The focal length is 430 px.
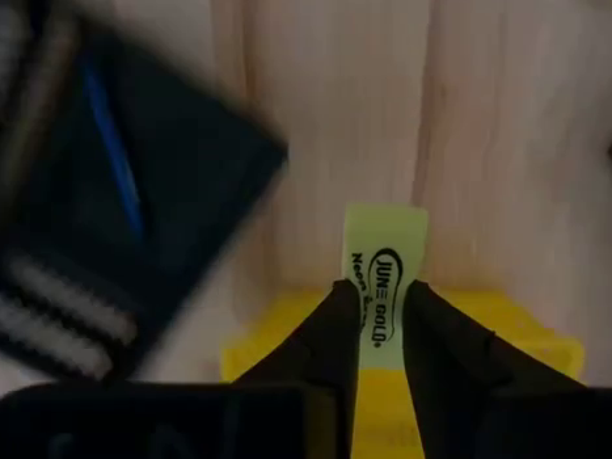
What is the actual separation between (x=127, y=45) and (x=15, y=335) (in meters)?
0.142

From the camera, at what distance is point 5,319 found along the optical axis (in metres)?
0.211

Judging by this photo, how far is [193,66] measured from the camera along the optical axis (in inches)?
7.67

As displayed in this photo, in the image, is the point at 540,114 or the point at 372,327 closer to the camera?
the point at 372,327

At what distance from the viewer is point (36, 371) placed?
20.5cm

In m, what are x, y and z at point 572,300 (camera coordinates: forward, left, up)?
(0.220, -0.147, -0.040)

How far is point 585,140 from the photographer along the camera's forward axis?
0.187 metres

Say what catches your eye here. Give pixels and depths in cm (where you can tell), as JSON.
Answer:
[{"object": "yellow eraser", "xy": [384, 269], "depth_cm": 9.9}, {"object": "blue crayon", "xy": [110, 150], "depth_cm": 20.6}, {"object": "black mesh bin", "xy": [84, 215]}]

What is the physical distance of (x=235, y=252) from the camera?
9.02 inches

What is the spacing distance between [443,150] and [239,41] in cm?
10.5

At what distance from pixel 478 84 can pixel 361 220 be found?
126 millimetres

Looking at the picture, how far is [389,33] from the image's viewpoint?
0.180 metres

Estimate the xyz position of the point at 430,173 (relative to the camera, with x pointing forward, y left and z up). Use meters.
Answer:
(0.202, -0.061, 0.027)

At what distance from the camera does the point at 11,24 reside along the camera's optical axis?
0.160m

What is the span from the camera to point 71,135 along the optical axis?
0.688 ft

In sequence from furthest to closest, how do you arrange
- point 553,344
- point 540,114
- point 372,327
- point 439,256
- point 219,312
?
point 219,312 → point 439,256 → point 540,114 → point 553,344 → point 372,327

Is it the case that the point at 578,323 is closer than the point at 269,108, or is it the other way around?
the point at 269,108

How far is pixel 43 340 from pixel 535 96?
0.257 m
